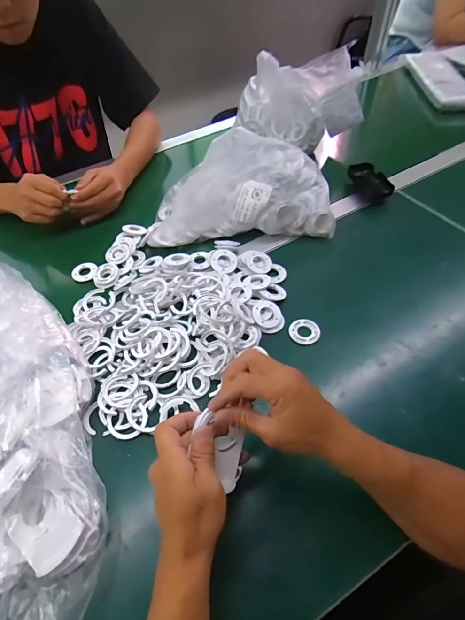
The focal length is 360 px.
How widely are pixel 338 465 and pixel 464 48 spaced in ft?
4.827

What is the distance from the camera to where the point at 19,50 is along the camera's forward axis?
71.7cm

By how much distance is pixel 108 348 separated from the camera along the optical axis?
0.505 metres

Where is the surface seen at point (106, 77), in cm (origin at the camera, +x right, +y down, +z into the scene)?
(-28.0, -50.7, 83.0)

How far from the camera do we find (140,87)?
87.3cm

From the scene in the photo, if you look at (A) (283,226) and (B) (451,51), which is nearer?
(A) (283,226)

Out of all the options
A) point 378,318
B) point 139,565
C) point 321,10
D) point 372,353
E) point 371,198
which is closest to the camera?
point 139,565

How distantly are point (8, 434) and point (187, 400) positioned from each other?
213 mm

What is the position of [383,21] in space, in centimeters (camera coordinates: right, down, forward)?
(42.2, -80.4, 110.1)

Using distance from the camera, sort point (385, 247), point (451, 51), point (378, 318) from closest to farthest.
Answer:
1. point (378, 318)
2. point (385, 247)
3. point (451, 51)

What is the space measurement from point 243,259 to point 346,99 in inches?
16.20

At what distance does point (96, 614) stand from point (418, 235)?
0.696 meters

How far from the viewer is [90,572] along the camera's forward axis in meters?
0.328

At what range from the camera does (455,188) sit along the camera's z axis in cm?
102.7

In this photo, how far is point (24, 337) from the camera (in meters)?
0.424

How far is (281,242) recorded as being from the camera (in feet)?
2.200

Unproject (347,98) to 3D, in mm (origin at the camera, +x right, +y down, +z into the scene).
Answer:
(223, -408, 746)

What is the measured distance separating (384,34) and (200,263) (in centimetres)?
100.6

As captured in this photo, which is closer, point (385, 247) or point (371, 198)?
point (385, 247)

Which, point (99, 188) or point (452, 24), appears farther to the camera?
point (452, 24)

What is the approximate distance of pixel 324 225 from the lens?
2.167 feet

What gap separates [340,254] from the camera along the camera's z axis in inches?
25.12

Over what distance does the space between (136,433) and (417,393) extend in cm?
36.4
